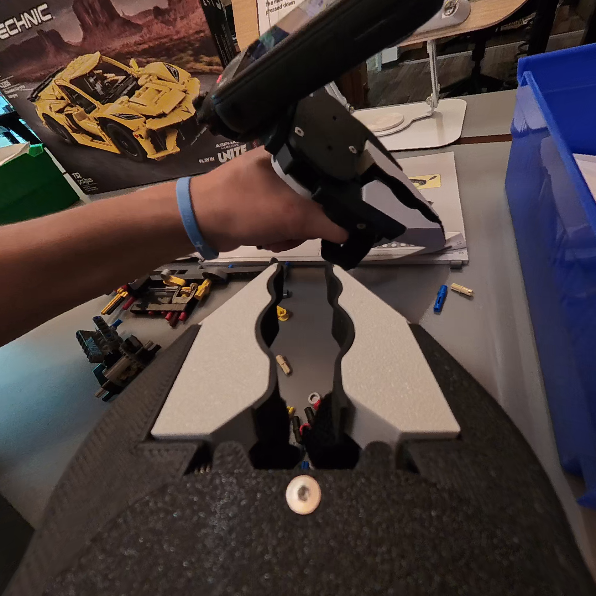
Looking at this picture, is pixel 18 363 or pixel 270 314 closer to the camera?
pixel 270 314

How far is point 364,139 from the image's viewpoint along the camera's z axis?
19.8cm

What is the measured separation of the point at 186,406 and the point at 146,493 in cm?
1.9

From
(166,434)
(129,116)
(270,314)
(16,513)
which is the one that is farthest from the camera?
(129,116)

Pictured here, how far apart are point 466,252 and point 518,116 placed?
0.380ft

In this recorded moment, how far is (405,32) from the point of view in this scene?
110mm

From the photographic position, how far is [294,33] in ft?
0.387

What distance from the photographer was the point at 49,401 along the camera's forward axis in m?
0.254

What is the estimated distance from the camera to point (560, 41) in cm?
213.7

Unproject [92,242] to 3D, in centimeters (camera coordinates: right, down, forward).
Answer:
(-12.4, -3.4, 17.8)

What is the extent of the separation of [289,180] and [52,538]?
0.162 meters

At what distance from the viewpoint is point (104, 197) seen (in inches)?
22.52

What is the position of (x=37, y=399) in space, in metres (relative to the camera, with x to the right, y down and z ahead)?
(-0.226, 0.088, 0.259)

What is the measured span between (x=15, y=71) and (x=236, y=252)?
1.579 feet

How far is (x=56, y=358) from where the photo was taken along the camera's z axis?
28.9 cm

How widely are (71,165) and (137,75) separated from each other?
24.1 cm

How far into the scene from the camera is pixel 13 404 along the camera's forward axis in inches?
10.36

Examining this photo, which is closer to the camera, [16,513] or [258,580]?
[258,580]

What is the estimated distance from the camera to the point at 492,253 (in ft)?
0.755

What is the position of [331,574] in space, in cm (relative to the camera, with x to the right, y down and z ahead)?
(0.5, 4.0, 4.1)

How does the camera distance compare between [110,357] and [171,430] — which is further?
[110,357]

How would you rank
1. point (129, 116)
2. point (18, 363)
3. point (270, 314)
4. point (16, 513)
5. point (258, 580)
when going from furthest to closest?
point (129, 116)
point (18, 363)
point (16, 513)
point (270, 314)
point (258, 580)

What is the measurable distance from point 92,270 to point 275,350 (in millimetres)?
132
